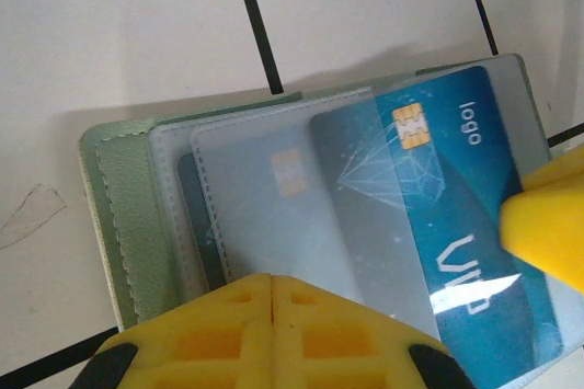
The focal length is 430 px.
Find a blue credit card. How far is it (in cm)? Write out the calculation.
Location: (443, 125)
Opposite edges: (428, 80), (514, 379)
Size in pixels = sqrt((514 - 428)**2 + (379 - 80)**2) = 311 px
True size ~ 8.5 cm
Depth = focal length * true size / size in pixels = 430 * 8.5 / 311 = 11.8 cm
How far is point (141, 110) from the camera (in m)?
0.101
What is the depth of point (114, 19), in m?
0.101
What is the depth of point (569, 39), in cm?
19.1
